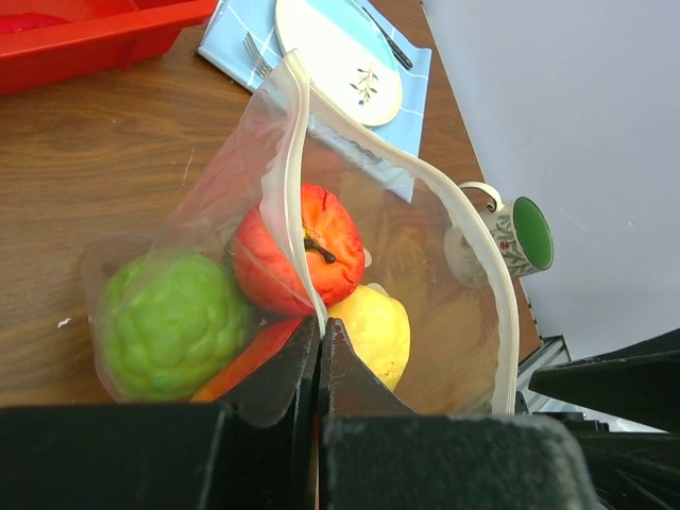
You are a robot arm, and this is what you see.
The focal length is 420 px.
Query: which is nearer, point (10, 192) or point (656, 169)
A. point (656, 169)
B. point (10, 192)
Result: B. point (10, 192)
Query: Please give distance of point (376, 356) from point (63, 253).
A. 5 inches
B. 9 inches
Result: B. 9 inches
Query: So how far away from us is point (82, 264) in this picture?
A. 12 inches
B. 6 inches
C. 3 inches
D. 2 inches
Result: A. 12 inches
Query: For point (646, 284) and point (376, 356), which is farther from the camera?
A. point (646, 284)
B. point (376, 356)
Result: A. point (646, 284)
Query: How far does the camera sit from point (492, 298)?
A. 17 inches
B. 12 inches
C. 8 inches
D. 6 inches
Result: C. 8 inches
